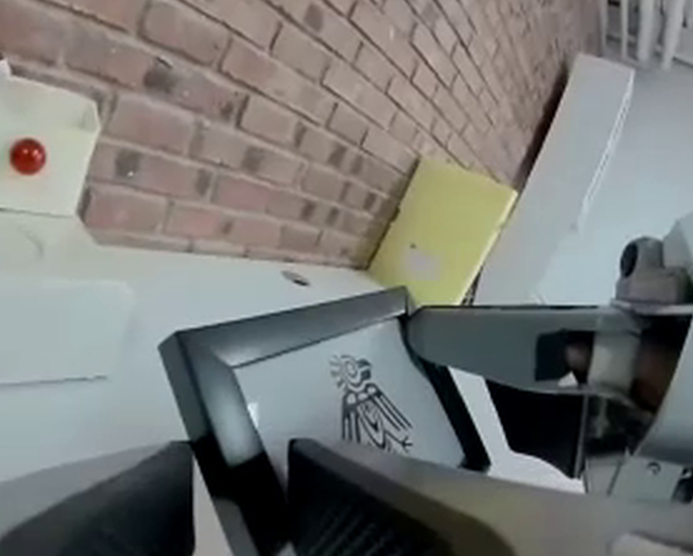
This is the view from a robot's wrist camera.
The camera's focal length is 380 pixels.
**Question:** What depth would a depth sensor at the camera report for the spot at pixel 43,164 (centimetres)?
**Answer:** 22.1 cm or so.

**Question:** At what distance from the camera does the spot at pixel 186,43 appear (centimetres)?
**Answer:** Around 37.7 cm.

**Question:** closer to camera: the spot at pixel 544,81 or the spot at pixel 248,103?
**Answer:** Should be the spot at pixel 248,103.

